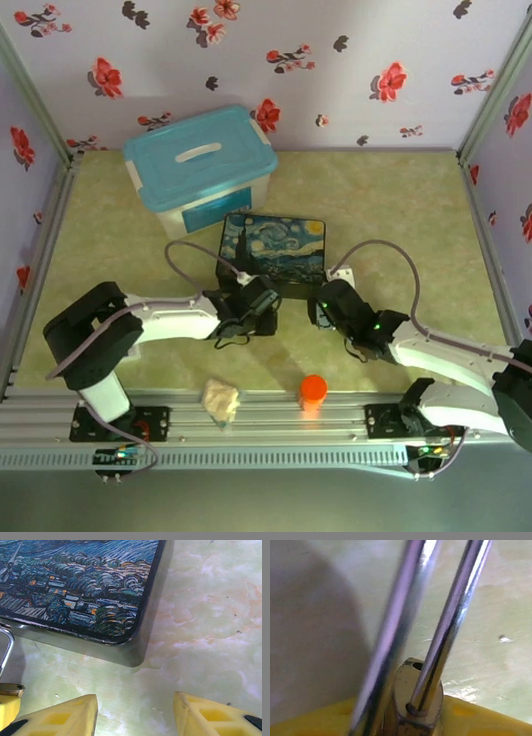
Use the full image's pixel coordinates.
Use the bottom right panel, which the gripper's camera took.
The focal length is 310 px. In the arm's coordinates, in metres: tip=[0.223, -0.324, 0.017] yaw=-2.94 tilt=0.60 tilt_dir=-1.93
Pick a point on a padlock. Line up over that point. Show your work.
Padlock: pixel (404, 725)
Where the gripper would land: (401, 691)
Offset right in the picture ≈ -0.008 m
Offset up in the picture ≈ 0.001 m
Picture right, in the arm's axes = (cos(yaw), sin(yaw)) = (cos(-2.94), sin(-2.94)) = (-0.980, -0.200)
Picture up, in the arm's axes = (-sin(yaw), cos(yaw)) = (0.200, -0.980)
Move = offset right · picture right + offset up · picture up = -0.008 · (-0.980, -0.200) + 0.001 · (0.200, -0.980) = (0.008, 0.001) m
Target = tip + move = (0.223, -0.324) + (0.008, 0.001) = (0.231, -0.323) m
Distance to move = √(0.008² + 0.001²) = 0.008 m
Lined up before the move (within 0.02 m)? 0.008 < 0.02, so yes
